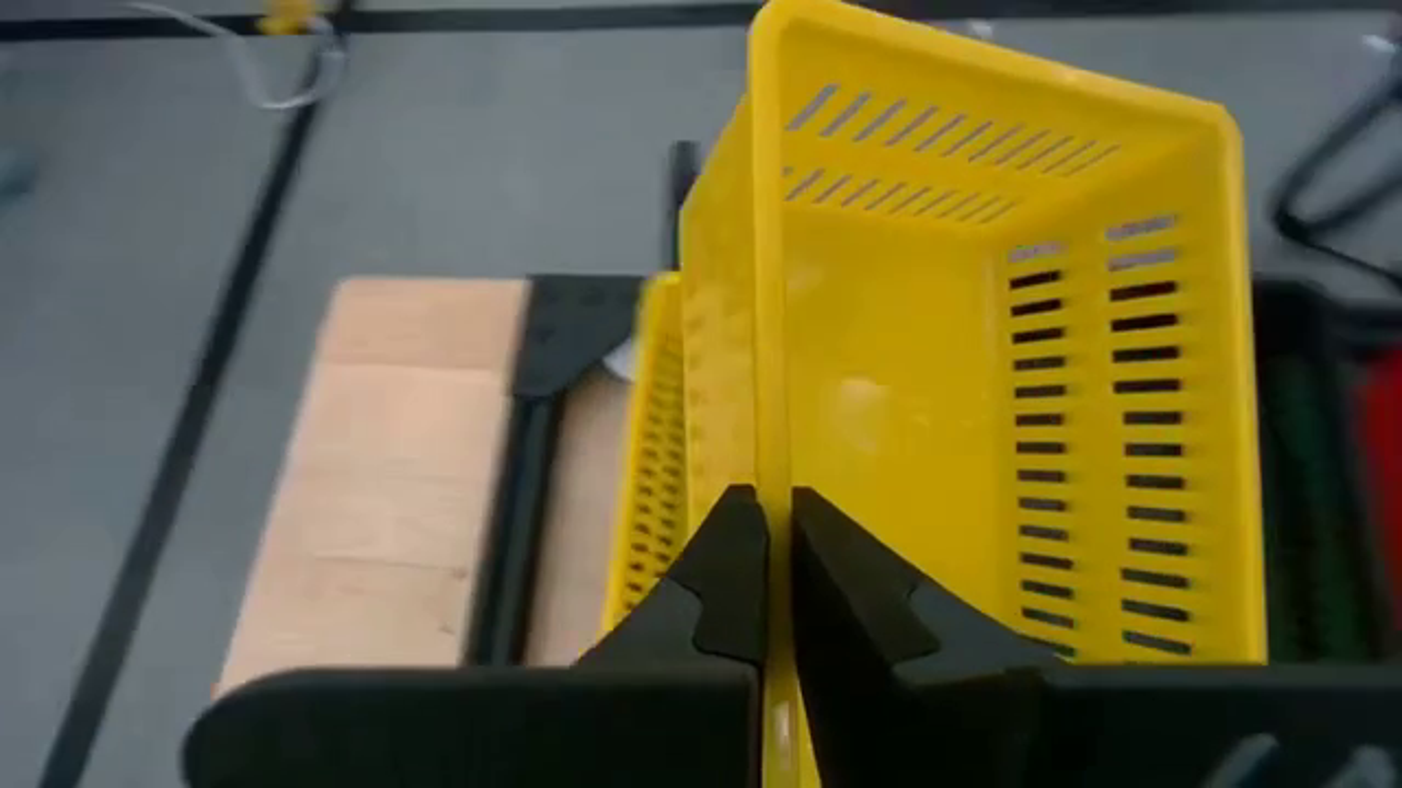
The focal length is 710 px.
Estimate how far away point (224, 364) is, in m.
1.301
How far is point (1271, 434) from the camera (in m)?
0.276
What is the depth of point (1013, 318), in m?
0.189
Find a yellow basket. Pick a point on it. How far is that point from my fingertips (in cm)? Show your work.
Where the fingertips would meet: pixel (772, 525), depth ≈ 11.0 cm
Yellow basket: pixel (960, 307), depth ≈ 19.0 cm
Forward = object depth - fingertip depth = 19.0 - 11.0 = 8.0 cm
Right of the fingertips ≈ 5.8 cm
Down from the fingertips ≈ -4.4 cm
Distance = sqrt(forward^2 + right^2 + down^2) = sqrt(8.0^2 + 5.8^2 + (-4.4)^2) = 10.8 cm
